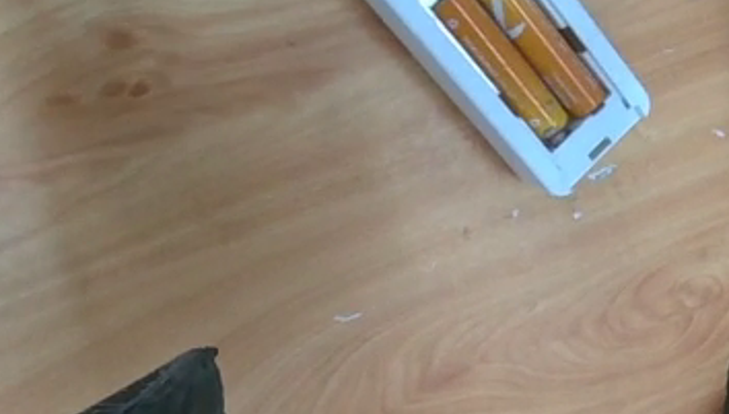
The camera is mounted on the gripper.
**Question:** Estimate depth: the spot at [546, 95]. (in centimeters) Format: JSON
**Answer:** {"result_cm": 21.2}

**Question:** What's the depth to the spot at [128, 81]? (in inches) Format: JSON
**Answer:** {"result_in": 8.2}

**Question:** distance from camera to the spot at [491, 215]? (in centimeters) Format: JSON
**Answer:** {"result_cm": 23.5}

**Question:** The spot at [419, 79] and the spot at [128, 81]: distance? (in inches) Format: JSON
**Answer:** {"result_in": 2.7}

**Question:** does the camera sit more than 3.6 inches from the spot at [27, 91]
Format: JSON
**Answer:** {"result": true}

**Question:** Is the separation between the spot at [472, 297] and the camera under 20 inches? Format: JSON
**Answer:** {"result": true}

